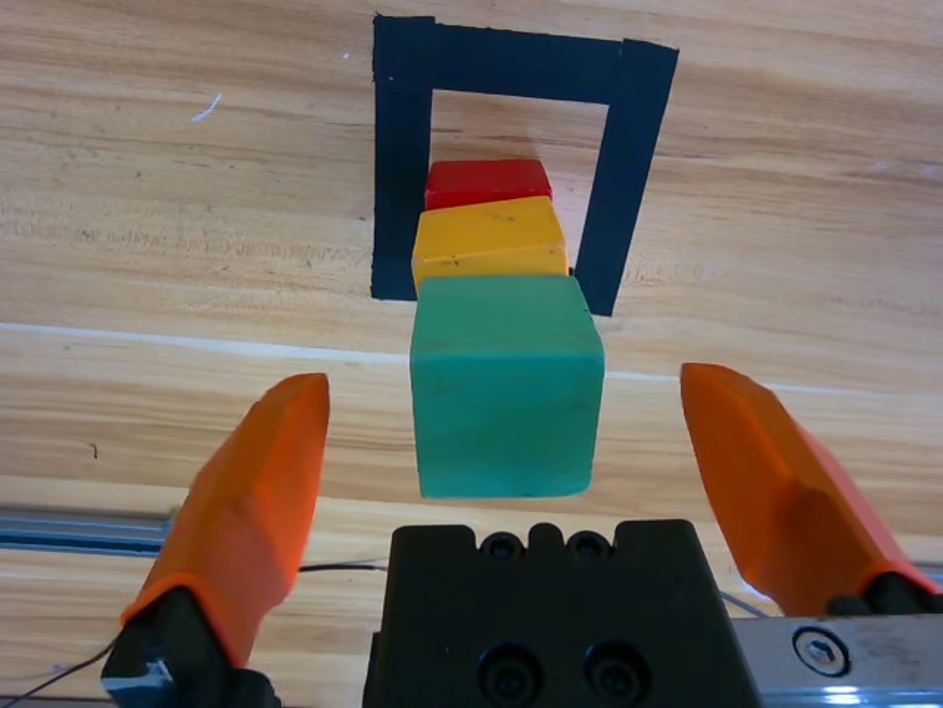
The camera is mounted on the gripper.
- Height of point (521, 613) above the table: 0.179 m
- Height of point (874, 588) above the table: 0.170 m
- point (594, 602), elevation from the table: 0.177 m
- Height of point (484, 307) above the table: 0.100 m
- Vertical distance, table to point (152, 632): 0.176 m
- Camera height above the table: 0.220 m
